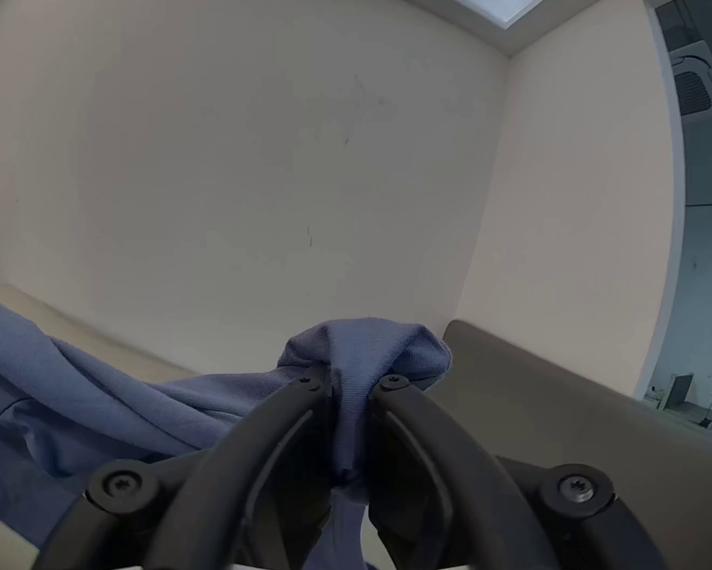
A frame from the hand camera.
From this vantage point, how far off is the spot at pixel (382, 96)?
I'd say 1053 mm.
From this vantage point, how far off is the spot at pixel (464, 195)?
I'd say 1201 mm.
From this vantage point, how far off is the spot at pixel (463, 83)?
I'd say 1117 mm.
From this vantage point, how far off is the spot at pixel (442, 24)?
I'd say 1043 mm.
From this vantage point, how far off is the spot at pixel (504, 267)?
I'd say 1071 mm.
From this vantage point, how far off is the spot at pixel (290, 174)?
I'd say 1032 mm.
